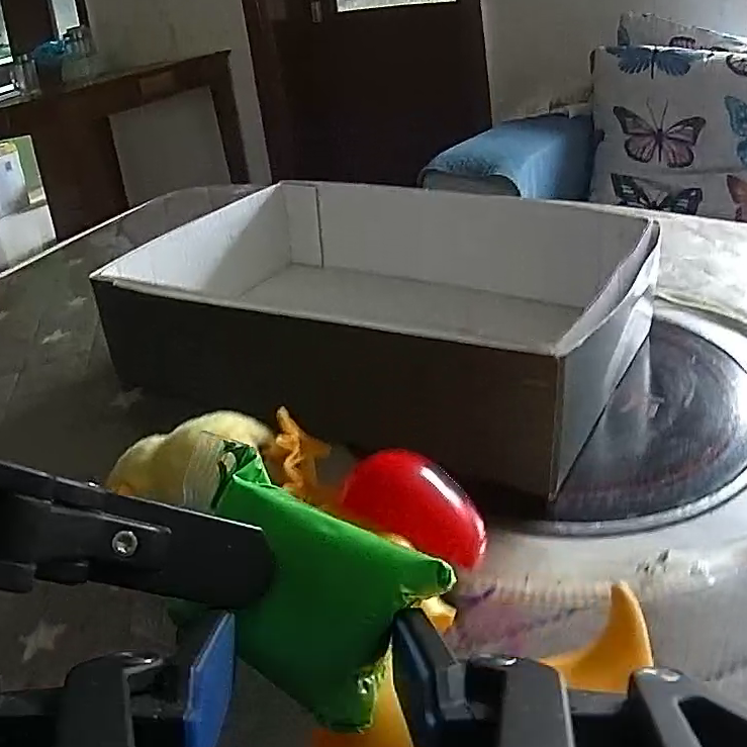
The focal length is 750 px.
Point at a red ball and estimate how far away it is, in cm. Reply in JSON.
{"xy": [399, 493], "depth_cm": 25.3}
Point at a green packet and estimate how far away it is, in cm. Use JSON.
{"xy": [320, 630], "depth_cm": 14.4}
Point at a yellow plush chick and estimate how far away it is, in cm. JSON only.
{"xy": [152, 470], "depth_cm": 28.6}
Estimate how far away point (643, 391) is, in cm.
37.4
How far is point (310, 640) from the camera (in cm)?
14.4
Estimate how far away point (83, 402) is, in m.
0.45
